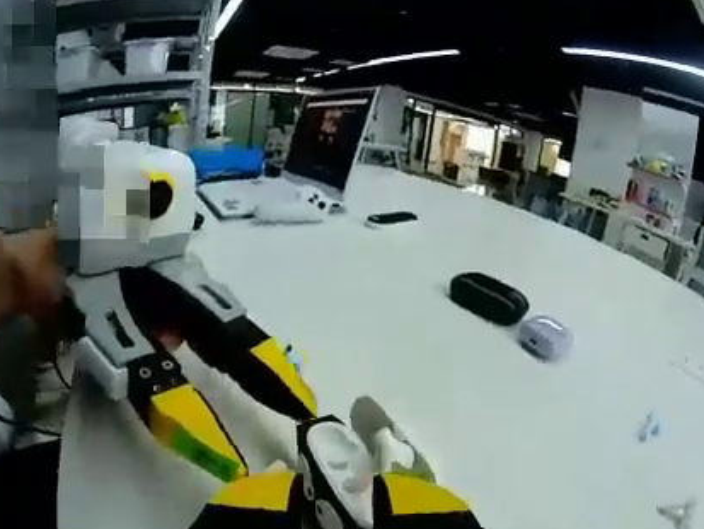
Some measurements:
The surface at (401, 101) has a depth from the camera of 550.5 cm.
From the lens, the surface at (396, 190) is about 105.4 cm away.
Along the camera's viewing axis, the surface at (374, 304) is 35.3 cm out.
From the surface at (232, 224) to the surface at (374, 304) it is 32.4 cm.
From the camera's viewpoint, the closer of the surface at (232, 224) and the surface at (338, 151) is the surface at (232, 224).
